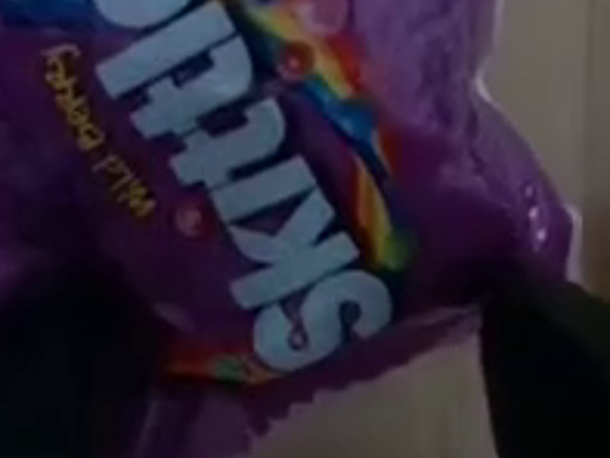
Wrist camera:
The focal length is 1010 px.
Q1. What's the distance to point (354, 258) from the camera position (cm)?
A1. 9.4 cm.

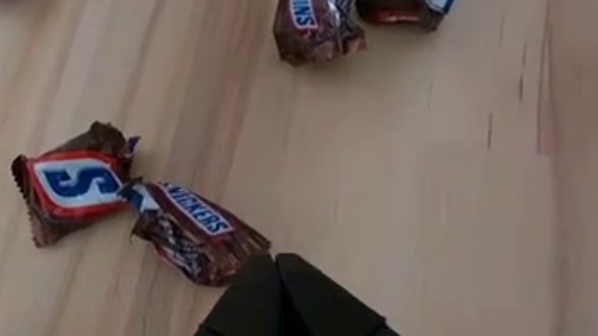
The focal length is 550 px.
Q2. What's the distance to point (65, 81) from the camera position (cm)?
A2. 22.9 cm.

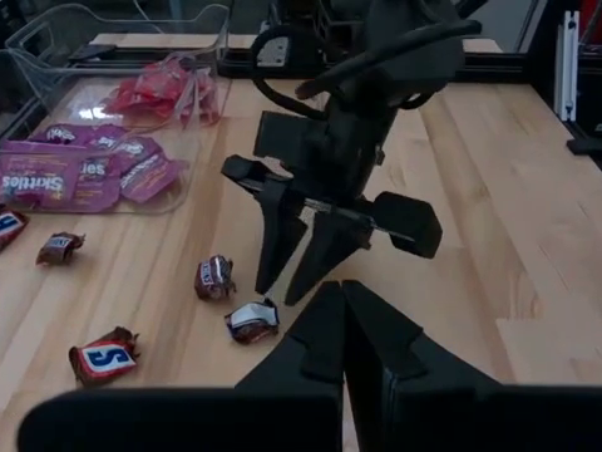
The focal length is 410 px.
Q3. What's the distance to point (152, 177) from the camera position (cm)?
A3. 43.6 cm.

